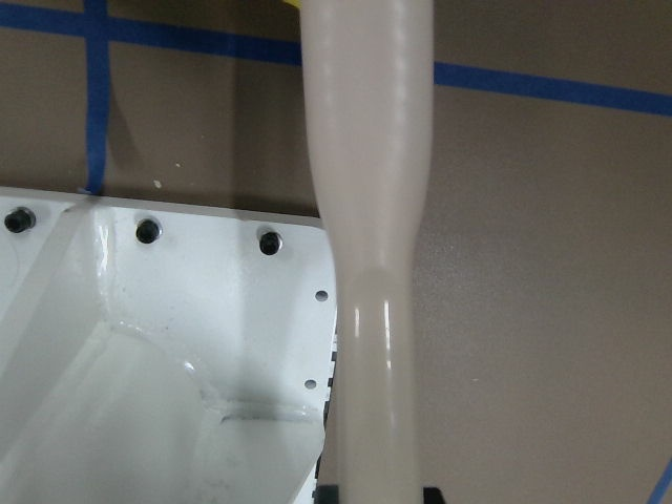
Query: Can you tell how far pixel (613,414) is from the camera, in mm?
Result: Pixel (613,414) sits about 326 mm away.
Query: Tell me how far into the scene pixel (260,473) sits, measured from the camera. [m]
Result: Depth: 0.258 m.
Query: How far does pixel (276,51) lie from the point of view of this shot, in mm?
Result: Pixel (276,51) sits about 225 mm away.
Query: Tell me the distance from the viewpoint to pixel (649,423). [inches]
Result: Maybe 13.1 in.
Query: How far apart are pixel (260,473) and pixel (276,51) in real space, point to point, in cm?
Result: It's about 21.3 cm.
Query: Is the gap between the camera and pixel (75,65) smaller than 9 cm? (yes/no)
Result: no
